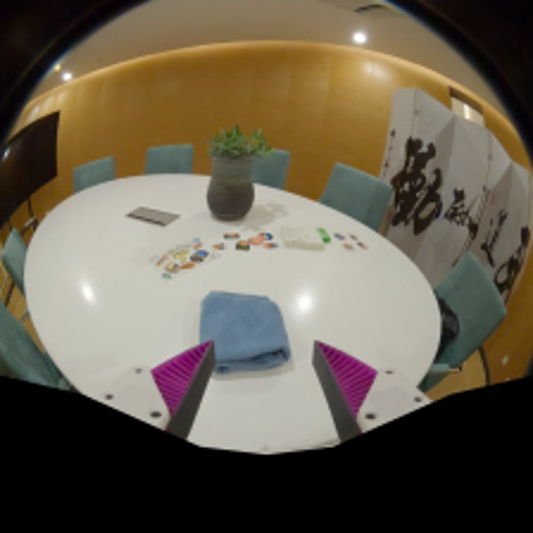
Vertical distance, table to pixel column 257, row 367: 21 mm
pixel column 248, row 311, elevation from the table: 52 mm
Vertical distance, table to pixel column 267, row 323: 53 mm
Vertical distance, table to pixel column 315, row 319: 0 mm
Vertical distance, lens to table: 400 mm
